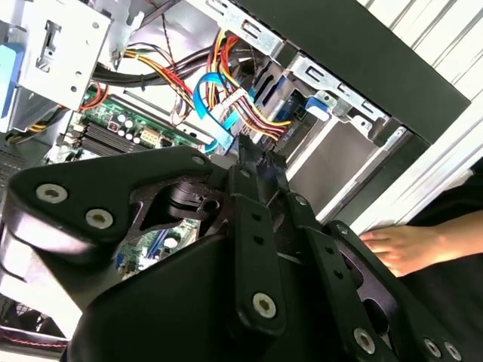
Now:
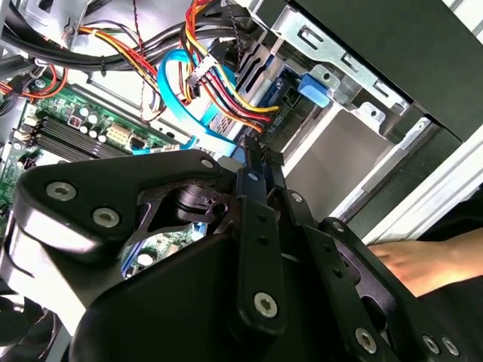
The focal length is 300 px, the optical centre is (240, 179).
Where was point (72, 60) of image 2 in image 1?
[118, 80]
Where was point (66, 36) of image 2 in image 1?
[114, 60]
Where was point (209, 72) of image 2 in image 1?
[240, 99]
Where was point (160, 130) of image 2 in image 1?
[184, 131]
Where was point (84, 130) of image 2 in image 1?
[122, 134]
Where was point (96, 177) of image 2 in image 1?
on the gripper
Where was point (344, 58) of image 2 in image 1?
[339, 87]
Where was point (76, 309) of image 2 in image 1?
on the gripper
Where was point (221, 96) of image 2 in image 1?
[247, 114]
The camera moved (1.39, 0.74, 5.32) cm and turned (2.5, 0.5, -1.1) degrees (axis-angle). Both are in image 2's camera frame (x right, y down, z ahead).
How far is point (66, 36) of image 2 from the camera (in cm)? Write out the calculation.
Match in image 1: (114, 60)
Lens distortion: small
With the camera's turn undone = (114, 60) rotated by (-2.5, -0.5, 1.1) degrees = (115, 72)
Shift in x = 115 − 66 = 49 px
Pixels from centre = 115 − 240 = -125 px
Depth = (focal length × move right − pixels from centre × move ahead) ÷ shift = (300 × 1.39 − (-125) × 5.32) ÷ 49 = (417 − (-665)) ÷ 49 = 1082 ÷ 49 = 22.1 cm
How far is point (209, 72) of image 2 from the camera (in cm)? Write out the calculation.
Match in image 1: (240, 99)
Lens distortion: small
With the camera's turn undone = (240, 99) rotated by (-2.5, -0.5, 1.1) degrees = (239, 113)
Shift in y = 113 − 72 = 41 px
Pixels from centre = 113 − 179 = -66 px
Depth = (focal length × move down − pixels from centre × move ahead) ÷ shift = (300 × 0.74 − (-66) × 5.32) ÷ 41 = (222 − (-351.12)) ÷ 41 = 573.12 ÷ 41 = 14.0 cm
